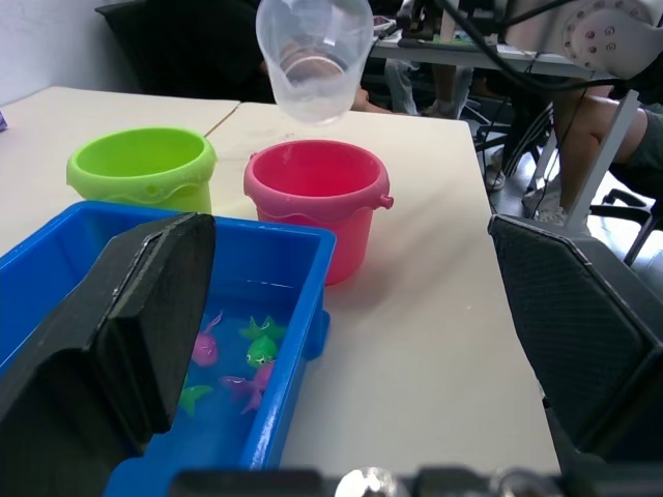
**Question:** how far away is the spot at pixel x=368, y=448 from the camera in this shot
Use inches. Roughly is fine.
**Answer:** Approximately 9 inches.

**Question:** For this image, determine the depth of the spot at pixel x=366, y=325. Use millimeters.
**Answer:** Approximately 297 millimeters.

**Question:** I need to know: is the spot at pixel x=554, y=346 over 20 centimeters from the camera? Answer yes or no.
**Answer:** No.

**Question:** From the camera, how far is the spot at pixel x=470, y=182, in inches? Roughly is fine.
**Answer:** Approximately 19 inches.

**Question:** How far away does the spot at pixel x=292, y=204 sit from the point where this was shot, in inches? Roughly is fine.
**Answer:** Approximately 11 inches.

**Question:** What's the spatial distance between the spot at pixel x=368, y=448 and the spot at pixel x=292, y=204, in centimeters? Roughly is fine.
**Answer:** Approximately 16 centimeters.

